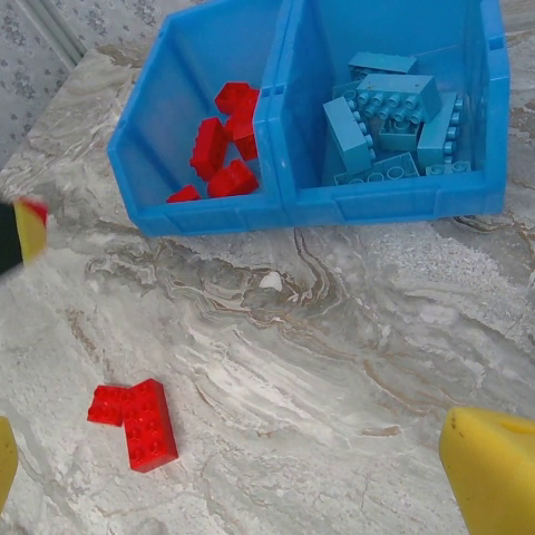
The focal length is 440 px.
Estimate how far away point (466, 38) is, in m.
0.383
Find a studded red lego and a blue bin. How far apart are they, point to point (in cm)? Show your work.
Studded red lego: pixel (146, 417), depth ≈ 34.1 cm
Blue bin: pixel (290, 47), depth ≈ 35.3 cm
Gap in the image plane ≈ 31.9 cm
Depth gap = 35.3 − 34.1 = 1.2 cm
Distance = √(gap in the image plane² + depth gap²) = √(31.9² + 1.2²) = 31.9 cm
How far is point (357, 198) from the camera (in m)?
0.324
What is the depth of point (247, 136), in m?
0.439
